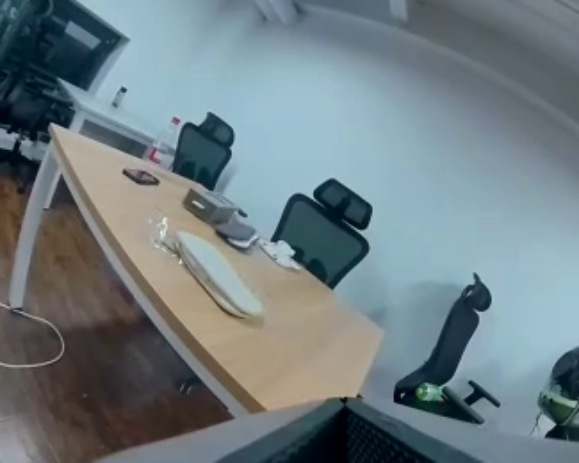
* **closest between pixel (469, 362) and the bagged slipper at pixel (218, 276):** bagged slipper at pixel (218, 276)
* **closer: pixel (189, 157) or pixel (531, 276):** pixel (531, 276)
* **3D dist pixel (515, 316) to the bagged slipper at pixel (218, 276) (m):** 1.87
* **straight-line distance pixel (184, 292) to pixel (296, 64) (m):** 2.57
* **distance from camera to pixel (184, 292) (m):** 0.45
